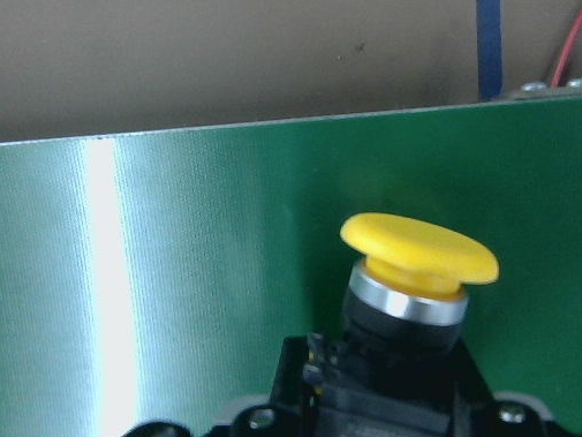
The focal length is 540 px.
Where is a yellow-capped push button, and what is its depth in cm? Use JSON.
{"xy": [420, 260], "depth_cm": 14.4}
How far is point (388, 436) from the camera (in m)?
0.129
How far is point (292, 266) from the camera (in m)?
0.169
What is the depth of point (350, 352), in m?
0.144
